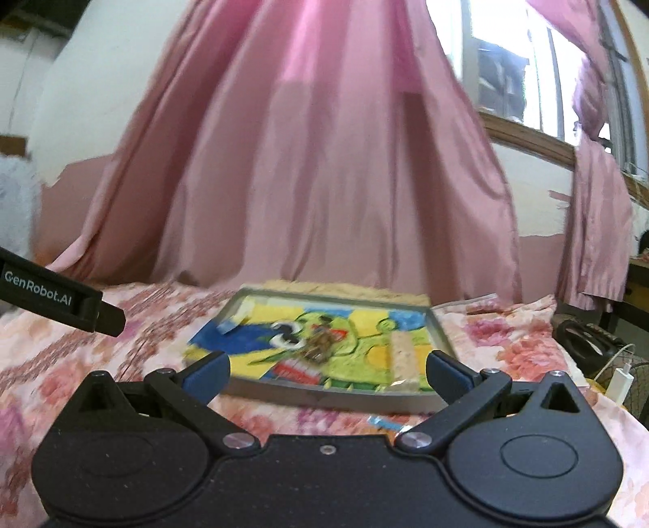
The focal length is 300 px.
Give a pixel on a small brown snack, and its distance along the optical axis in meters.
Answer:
[319, 345], 0.433 meters

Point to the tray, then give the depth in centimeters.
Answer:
(239, 386), 32.9 centimeters

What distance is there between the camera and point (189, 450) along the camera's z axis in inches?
1.94

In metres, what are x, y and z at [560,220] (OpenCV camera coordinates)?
(0.672, -0.171, 0.675)

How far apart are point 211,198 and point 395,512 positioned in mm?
723

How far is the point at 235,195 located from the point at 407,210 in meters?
0.42

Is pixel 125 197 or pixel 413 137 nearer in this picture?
pixel 125 197

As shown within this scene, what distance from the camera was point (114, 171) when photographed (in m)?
0.47

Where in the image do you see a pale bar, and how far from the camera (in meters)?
(404, 360), 0.383 meters

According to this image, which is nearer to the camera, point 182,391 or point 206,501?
point 206,501

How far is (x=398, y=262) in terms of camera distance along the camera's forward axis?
0.74 m

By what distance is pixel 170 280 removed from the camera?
72.6 cm

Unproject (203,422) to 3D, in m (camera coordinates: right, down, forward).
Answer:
(-0.029, 0.033, 0.060)

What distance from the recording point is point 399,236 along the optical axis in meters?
0.72

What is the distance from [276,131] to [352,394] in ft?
2.14

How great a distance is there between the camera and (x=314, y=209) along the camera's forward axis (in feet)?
2.33

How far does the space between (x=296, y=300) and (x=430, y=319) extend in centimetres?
24.8

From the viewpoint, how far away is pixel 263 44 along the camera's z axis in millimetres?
573

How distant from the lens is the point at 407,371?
0.36 meters

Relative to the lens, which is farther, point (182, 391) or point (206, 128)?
point (206, 128)
